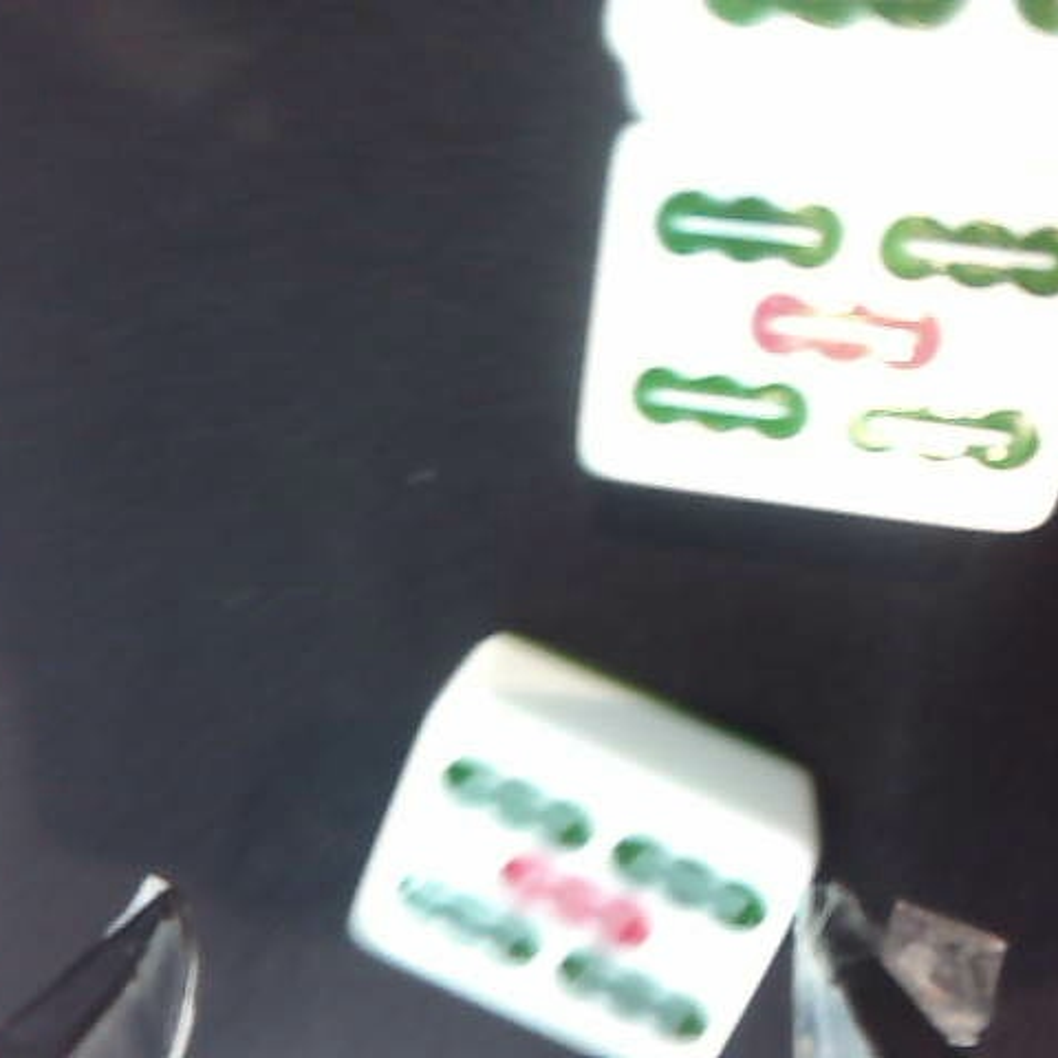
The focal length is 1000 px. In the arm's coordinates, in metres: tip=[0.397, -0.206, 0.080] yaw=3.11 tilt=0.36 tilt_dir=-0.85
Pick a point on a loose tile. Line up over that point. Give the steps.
Loose tile: at (585, 867)
Going straight down, the gripper lands at: (536, 846)
Error right in the picture ≈ 0.005 m
Error up in the picture ≈ -0.002 m
Picture right, in the arm's axes = (cos(yaw), sin(yaw)) = (cos(3.11), sin(3.11)) = (-1.000, 0.032)
Picture up, in the arm's axes = (-sin(yaw), cos(yaw)) = (-0.032, -1.000)
Move = error right × picture right + error up × picture up = 0.005 × (-1.000, 0.032) + (-0.002) × (-0.032, -1.000) = (-0.005, 0.002) m
Goal = tip + move = (0.397, -0.206) + (-0.005, 0.002) = (0.392, -0.204) m
Distance to move = √((-0.005)² + 0.002²) = 0.005 m
Lined up before moving (within 0.02 m)? 0.005 < 0.02, so yes
